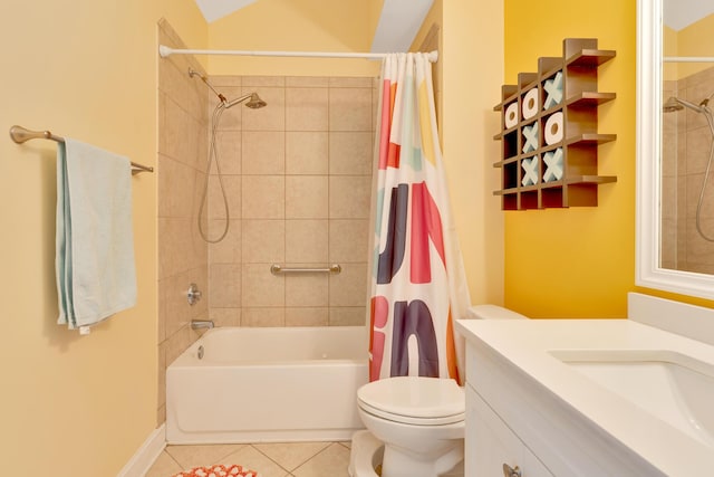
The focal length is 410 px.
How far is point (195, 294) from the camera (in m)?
2.439
